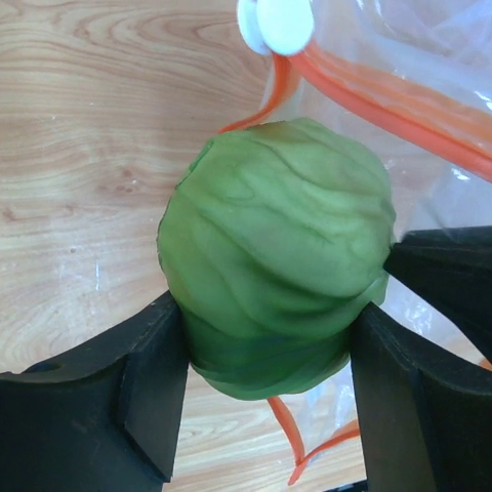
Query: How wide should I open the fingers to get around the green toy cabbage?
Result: about 3 inches
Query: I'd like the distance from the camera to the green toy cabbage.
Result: about 4 inches
